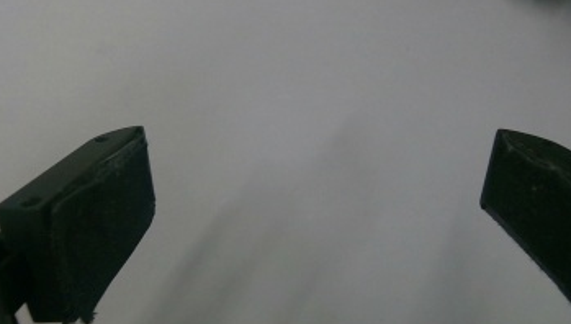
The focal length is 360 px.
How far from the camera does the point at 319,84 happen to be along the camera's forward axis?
177mm

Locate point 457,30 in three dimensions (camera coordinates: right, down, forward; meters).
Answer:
(0.100, -0.077, 0.201)

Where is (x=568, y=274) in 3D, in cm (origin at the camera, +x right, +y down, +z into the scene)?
(5.5, 2.2, 6.8)

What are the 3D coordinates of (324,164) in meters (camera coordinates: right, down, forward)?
(0.018, 0.001, 0.159)

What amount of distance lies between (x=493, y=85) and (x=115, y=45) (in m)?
0.20

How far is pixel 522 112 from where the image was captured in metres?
0.18

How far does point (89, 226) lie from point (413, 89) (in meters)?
0.16

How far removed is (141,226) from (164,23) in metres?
0.14

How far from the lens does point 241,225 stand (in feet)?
0.48

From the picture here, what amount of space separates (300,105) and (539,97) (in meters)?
0.13

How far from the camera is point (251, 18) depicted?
19.2 centimetres

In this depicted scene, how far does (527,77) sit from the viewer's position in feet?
0.62

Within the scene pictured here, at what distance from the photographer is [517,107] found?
181 mm

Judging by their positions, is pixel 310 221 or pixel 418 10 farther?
pixel 418 10

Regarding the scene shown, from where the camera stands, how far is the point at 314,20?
19.5 centimetres

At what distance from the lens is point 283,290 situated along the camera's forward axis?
136mm

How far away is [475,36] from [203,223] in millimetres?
182

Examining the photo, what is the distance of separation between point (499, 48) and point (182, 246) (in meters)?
0.20

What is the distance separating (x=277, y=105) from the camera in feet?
0.56

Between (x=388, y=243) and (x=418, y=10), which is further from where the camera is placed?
(x=418, y=10)

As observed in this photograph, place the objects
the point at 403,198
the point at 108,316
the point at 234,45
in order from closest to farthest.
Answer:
the point at 108,316 < the point at 403,198 < the point at 234,45

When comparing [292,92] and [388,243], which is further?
[292,92]

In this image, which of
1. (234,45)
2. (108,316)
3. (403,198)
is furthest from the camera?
(234,45)
